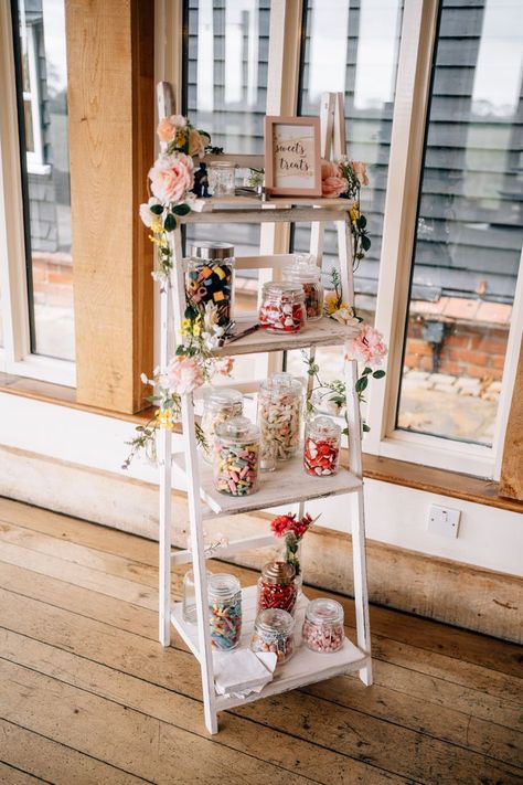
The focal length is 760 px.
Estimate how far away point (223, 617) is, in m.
2.121
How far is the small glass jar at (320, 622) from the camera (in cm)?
217.8
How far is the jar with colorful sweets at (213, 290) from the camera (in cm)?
189.1
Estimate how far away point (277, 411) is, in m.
2.160
